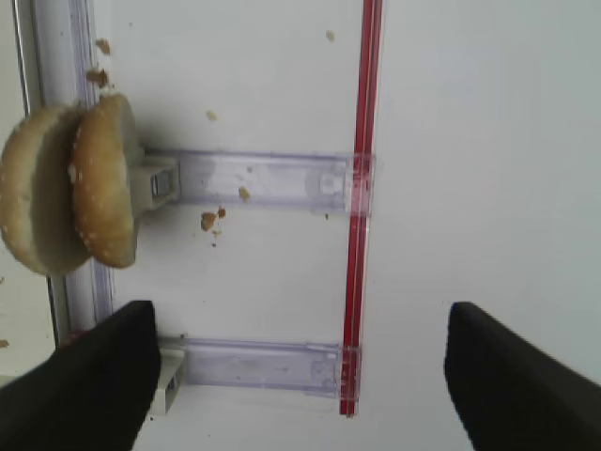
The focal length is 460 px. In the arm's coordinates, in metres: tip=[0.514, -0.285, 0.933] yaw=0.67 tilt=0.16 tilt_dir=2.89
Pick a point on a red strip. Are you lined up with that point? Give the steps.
Red strip: pixel (372, 41)
Spot straight below the gripper: (327, 197)
Gap right in the picture ≈ 0.023 m
Gap up in the picture ≈ 0.089 m
Picture right, in the arm's axes = (cos(yaw), sin(yaw)) = (cos(0.67), sin(0.67)) = (0.784, 0.621)
Picture up, in the arm's axes = (-sin(yaw), cos(yaw)) = (-0.621, 0.784)
Move = gap right × picture right + gap up × picture up = 0.023 × (0.784, 0.621) + 0.089 × (-0.621, 0.784) = (-0.037, 0.084) m
New position = tip + move = (0.514, -0.285) + (-0.037, 0.084) = (0.477, -0.201) m
Distance to move = √((-0.037)² + 0.084²) = 0.092 m
Lined up (within 0.02 m)? 0.092 ≥ 0.02, so no
